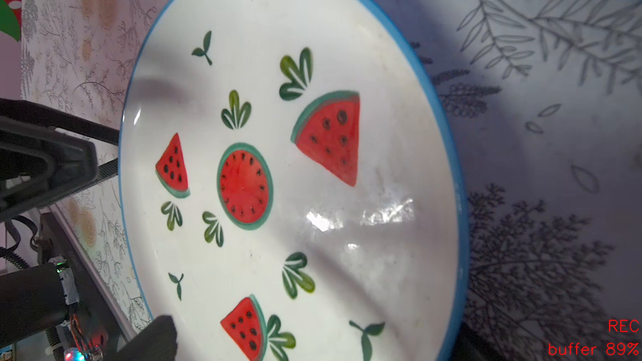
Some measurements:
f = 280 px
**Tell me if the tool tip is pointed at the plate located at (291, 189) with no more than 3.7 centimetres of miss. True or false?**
True

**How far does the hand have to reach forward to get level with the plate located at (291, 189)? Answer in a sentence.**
The along-axis distance from the fingertips to the plate located at (291, 189) works out to 4.8 centimetres.

